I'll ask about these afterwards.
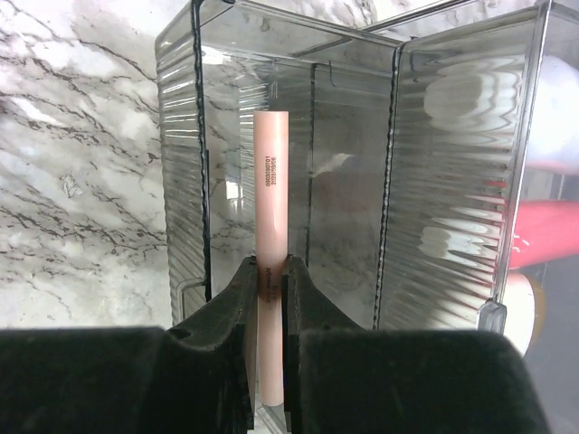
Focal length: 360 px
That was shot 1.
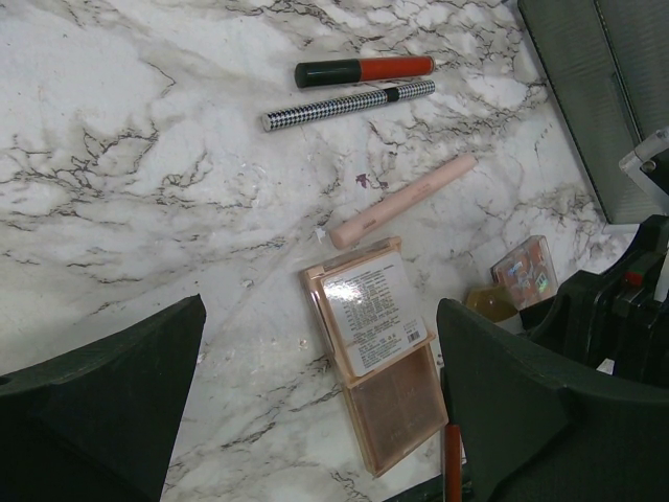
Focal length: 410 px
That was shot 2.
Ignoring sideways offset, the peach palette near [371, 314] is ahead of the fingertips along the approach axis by 0.05 m.
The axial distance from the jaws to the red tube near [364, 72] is 0.16 m.
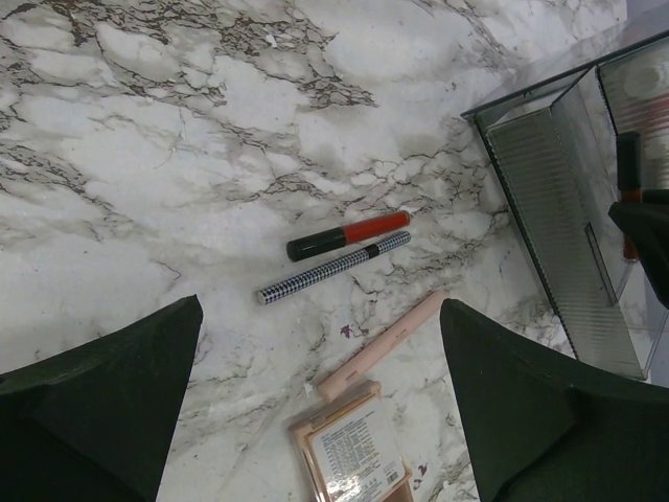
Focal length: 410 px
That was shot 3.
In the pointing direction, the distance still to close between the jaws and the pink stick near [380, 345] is 0.06 m.
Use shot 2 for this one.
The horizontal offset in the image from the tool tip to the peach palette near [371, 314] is 0.03 m to the right.
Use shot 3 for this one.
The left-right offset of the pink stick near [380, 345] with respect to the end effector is 0.04 m to the right.
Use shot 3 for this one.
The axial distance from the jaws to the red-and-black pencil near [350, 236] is 0.10 m.
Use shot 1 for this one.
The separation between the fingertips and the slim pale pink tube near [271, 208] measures 0.03 m.
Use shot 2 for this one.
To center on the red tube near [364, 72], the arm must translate right.
